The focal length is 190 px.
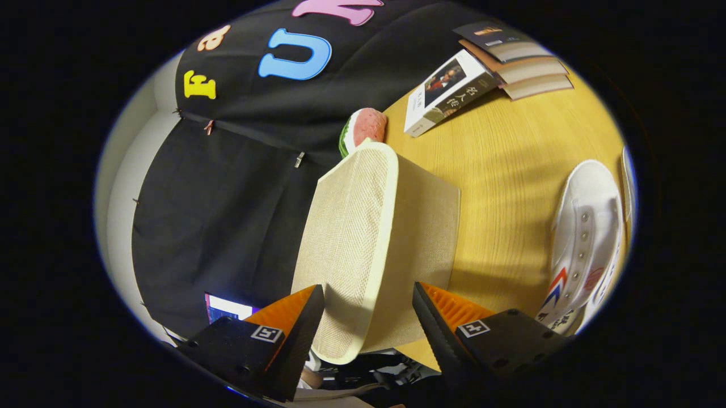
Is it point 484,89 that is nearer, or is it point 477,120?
point 484,89

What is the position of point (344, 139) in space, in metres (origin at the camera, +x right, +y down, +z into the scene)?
(-0.074, -0.252, 0.527)

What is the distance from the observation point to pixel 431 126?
0.354 meters

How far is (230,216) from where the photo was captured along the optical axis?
842 millimetres

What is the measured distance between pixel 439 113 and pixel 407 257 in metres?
0.326

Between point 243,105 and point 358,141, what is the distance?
0.828 metres

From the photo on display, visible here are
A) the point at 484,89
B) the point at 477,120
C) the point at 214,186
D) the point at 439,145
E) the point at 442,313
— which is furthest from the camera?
the point at 214,186

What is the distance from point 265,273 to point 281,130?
942 millimetres

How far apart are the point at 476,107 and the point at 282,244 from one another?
106.5 cm

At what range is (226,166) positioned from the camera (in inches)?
33.56

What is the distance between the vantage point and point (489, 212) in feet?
0.713

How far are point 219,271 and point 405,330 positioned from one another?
109.0 centimetres

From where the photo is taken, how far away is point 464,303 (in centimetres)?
9.9

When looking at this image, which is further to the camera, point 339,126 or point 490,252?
point 339,126

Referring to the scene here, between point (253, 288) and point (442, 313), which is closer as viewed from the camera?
point (442, 313)

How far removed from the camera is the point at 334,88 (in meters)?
0.617

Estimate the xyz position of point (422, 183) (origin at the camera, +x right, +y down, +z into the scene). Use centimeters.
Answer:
(5.9, -3.6, 19.9)

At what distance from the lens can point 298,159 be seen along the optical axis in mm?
1047

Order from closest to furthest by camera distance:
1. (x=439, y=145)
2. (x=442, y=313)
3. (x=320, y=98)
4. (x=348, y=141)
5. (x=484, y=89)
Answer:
(x=442, y=313) < (x=484, y=89) < (x=439, y=145) < (x=348, y=141) < (x=320, y=98)

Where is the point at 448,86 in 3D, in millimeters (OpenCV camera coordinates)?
(153, -273, 253)

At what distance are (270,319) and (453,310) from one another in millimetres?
112

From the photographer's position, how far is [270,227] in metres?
0.934

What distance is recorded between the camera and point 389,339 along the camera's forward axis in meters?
0.148
